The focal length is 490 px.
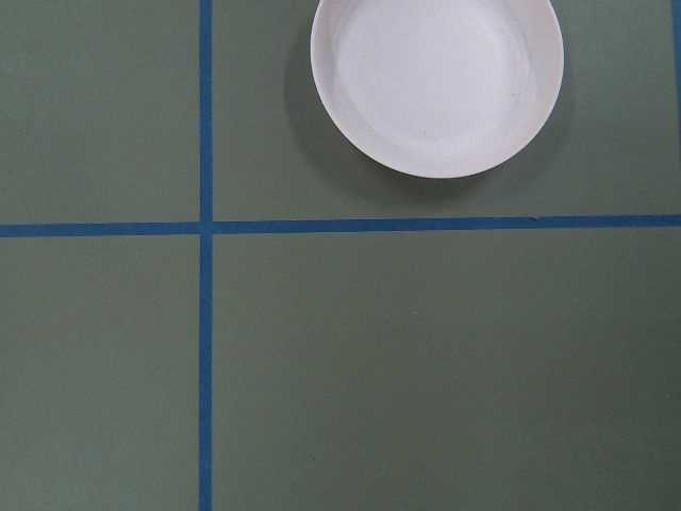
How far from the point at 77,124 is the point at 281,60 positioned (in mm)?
171

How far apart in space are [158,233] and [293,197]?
0.364 feet

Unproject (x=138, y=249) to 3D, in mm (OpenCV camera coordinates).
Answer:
(-160, -6, 391)

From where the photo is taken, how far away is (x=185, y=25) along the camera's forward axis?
1.318 ft

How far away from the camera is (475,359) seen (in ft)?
1.32

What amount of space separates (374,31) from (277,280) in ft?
0.72

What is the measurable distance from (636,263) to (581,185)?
8.0cm

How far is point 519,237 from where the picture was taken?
1.340 feet

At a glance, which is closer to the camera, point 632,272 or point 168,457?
point 168,457

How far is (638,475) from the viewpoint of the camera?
0.41 meters

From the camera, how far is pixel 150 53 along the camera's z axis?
15.70 inches

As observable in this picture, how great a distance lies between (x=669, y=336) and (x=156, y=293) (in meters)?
0.42

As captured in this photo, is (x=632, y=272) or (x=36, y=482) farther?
(x=632, y=272)

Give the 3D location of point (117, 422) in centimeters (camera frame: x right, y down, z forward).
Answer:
(-17.4, 12.8, 38.4)

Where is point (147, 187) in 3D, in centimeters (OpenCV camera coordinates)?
(-15.4, -5.6, 39.4)

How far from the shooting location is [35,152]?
0.39m

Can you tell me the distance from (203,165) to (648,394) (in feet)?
1.35

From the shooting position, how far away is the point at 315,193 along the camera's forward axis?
0.40 meters

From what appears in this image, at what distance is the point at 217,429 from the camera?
0.39 meters

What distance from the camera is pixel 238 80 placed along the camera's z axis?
40.2cm
